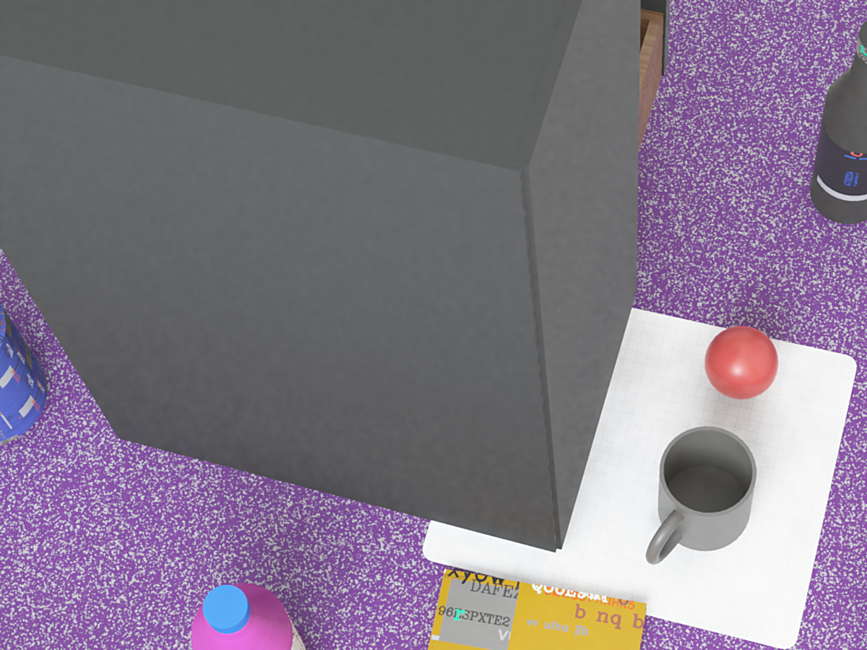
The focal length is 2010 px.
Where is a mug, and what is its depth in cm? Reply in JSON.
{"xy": [703, 486], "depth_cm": 153.0}
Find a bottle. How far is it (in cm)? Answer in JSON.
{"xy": [243, 621], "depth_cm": 132.9}
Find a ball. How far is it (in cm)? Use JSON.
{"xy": [741, 362], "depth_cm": 151.6}
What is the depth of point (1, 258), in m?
1.67
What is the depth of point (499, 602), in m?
1.50
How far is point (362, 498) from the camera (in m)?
1.54
